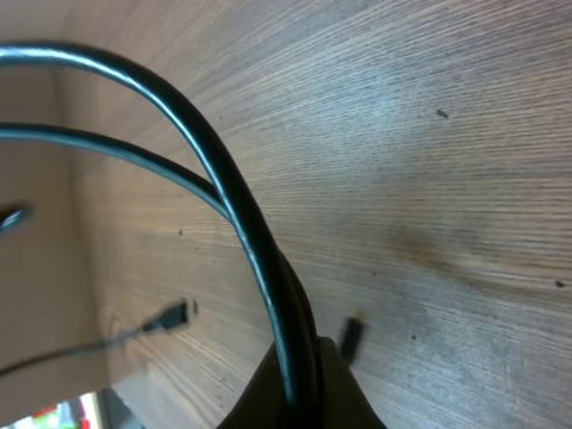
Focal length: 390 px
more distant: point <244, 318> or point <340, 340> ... point <244, 318>
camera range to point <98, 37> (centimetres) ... 59.6
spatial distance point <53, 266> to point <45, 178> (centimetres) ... 19.8
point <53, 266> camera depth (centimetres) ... 89.3
